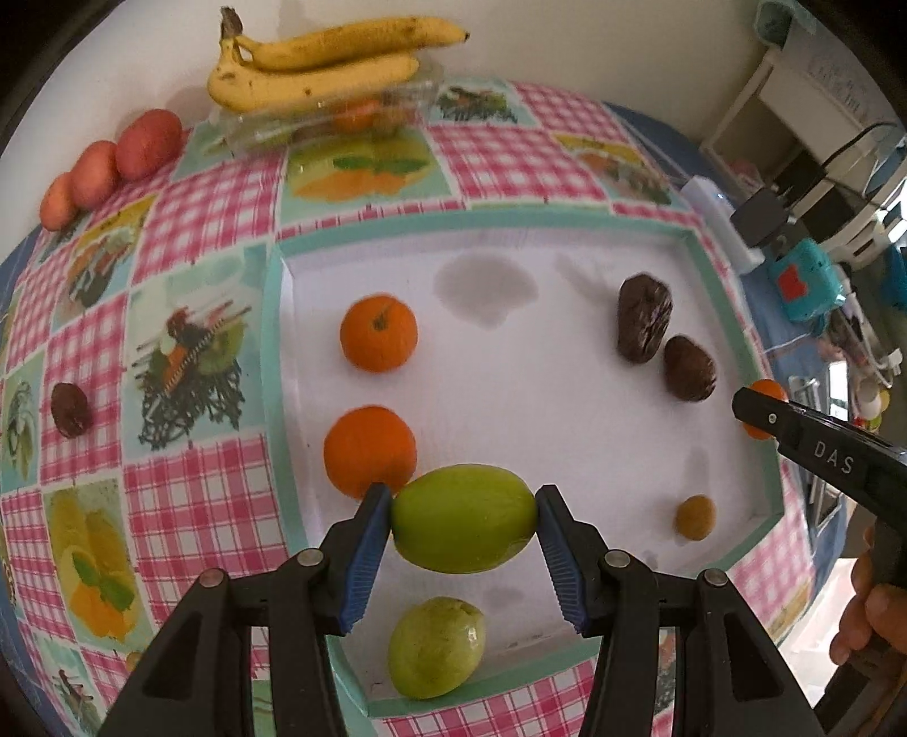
For the green fruit near (467, 518) and the dark wrinkled fruit near (644, 303) to be equally far from the camera by moving only the green fruit near (467, 518), should the green fruit near (467, 518) go away from the camera or toward the camera?
A) toward the camera
B) away from the camera
B) away from the camera

Is the right half of the image free of the dark wrinkled fruit near (644, 303)?
A) no
B) yes
A) no

If a gripper meant to grasp the leftmost of the dark wrinkled fruit near (644, 303) or the tangerine near (369, 446) in the image slipped onto the other one, which did it end up grasping?
A) the tangerine
B) the dark wrinkled fruit
B) the dark wrinkled fruit

If the photo were flipped upside down, which of the dark wrinkled fruit near (644, 303) or the tangerine near (369, 446) would end up nearer the bottom edge?
A) the tangerine
B) the dark wrinkled fruit
B) the dark wrinkled fruit

